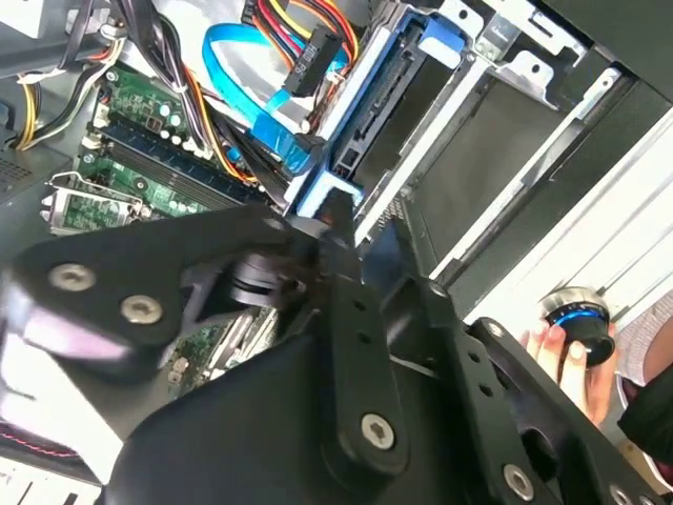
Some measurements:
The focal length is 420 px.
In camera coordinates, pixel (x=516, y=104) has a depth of 9.7 inches.
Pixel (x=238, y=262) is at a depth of 3.9 inches.
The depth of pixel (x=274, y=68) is 12.2 inches.
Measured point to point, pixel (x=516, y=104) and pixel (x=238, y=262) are 8.5 inches apart.
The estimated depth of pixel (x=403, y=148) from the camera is 7.3 inches.
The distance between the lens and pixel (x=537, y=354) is 15.7 inches.
